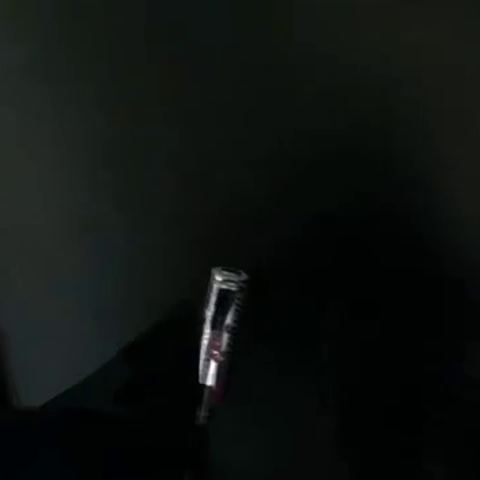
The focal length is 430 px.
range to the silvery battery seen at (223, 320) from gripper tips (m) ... 0.011
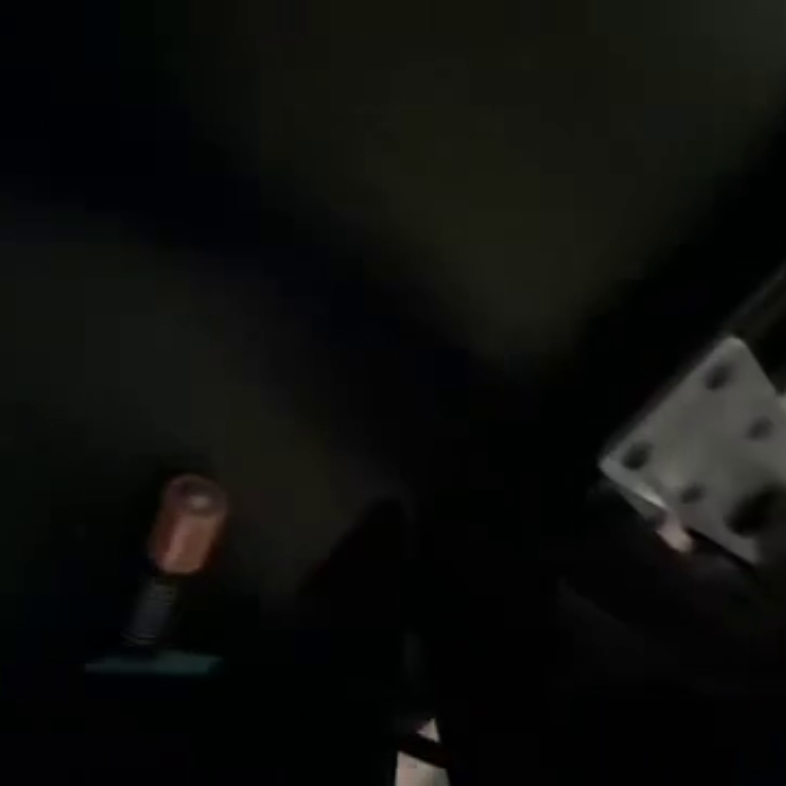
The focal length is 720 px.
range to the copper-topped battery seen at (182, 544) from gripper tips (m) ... 0.062
